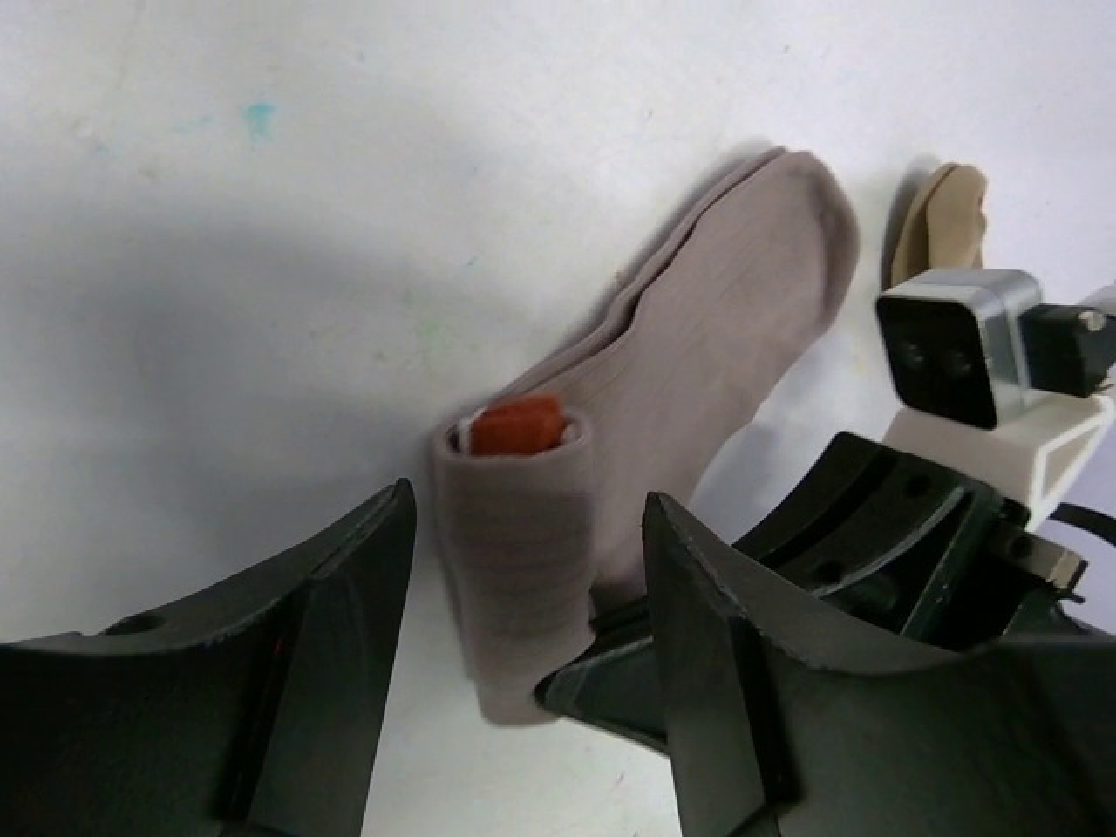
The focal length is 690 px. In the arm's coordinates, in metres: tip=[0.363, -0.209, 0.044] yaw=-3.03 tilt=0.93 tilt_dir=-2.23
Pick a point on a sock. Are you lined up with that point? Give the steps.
Sock: at (745, 283)
Going straight down, the gripper lands at: (508, 495)
Gap right in the picture: about 0.118 m
Gap up in the picture: about 0.042 m
Picture right, in the arm's axes = (cos(yaw), sin(yaw)) = (cos(-3.03), sin(-3.03)) = (-0.994, -0.111)
Picture up, in the arm's axes = (-sin(yaw), cos(yaw)) = (0.111, -0.994)
Move = gap right * picture right + gap up * picture up = 0.118 * (-0.994, -0.111) + 0.042 * (0.111, -0.994) = (-0.113, -0.055) m
New position = tip + move = (0.363, -0.209) + (-0.113, -0.055) = (0.250, -0.264) m
Length of the move = sqrt((-0.113)^2 + (-0.055)^2) = 0.126 m
Lined up (within 0.02 m)? 0.126 >= 0.02, so no
